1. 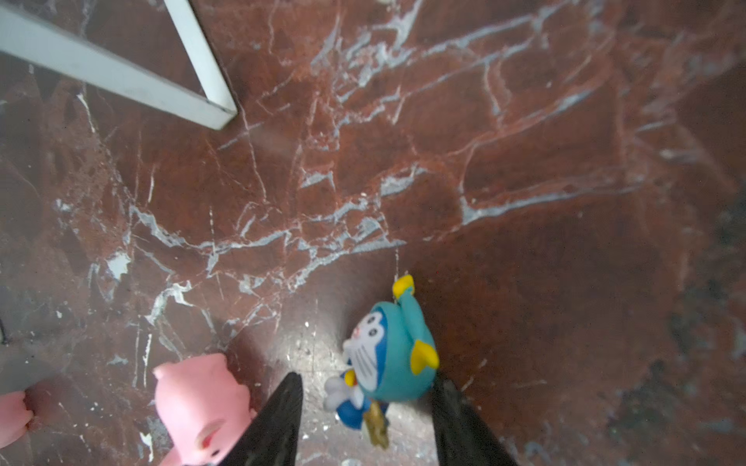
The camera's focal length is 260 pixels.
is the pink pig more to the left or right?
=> Left.
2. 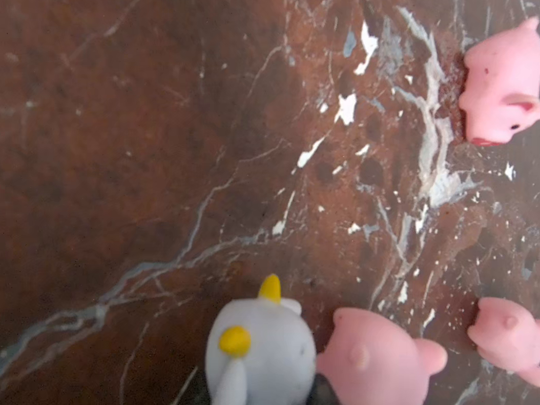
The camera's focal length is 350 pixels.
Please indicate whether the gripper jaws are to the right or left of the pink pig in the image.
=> Left.
